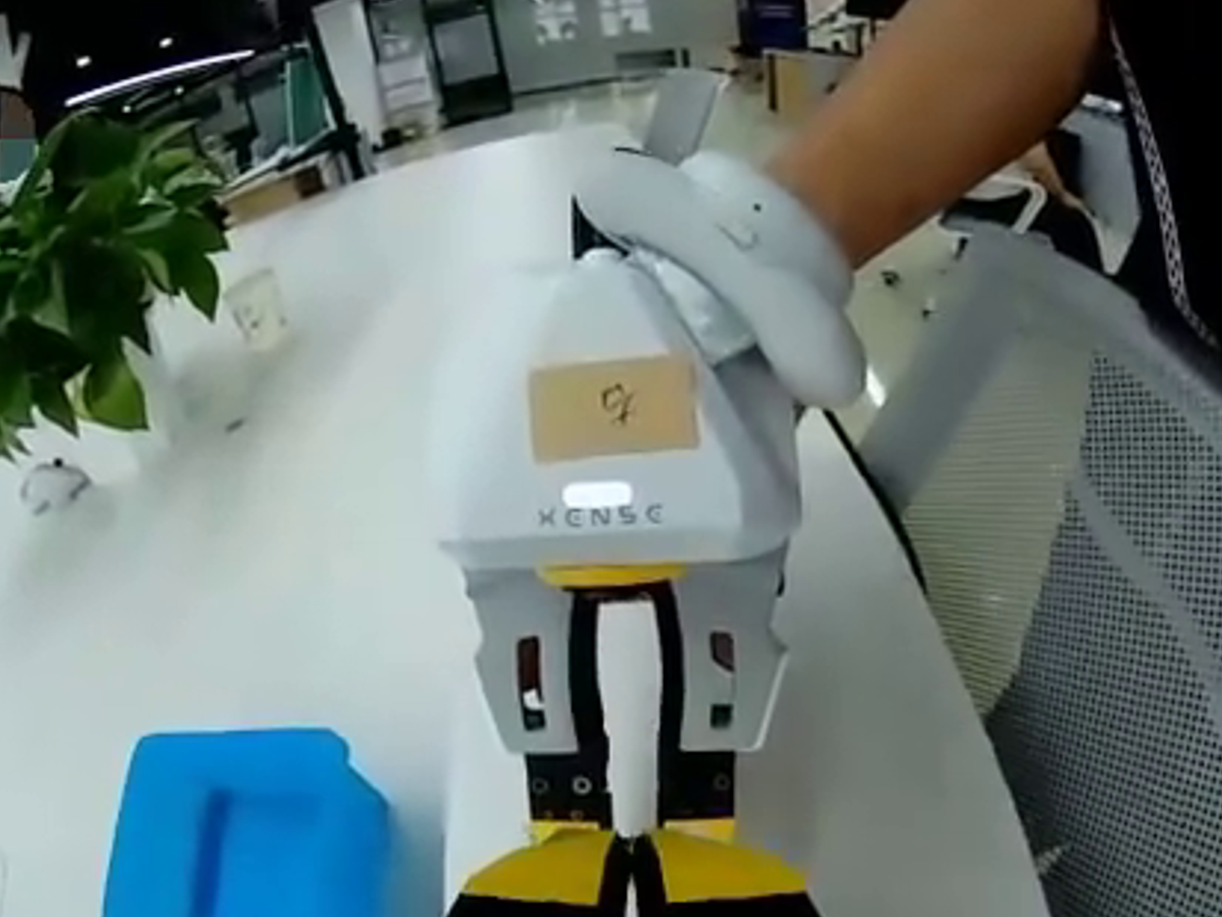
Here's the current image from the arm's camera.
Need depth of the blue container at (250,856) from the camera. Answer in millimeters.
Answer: Close to 222 mm.
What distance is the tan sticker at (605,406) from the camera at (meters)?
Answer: Close to 0.091 m.
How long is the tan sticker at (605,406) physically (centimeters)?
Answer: About 2.5 cm, I think.
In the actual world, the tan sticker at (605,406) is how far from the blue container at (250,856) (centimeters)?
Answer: Somewhere around 26.7 cm.
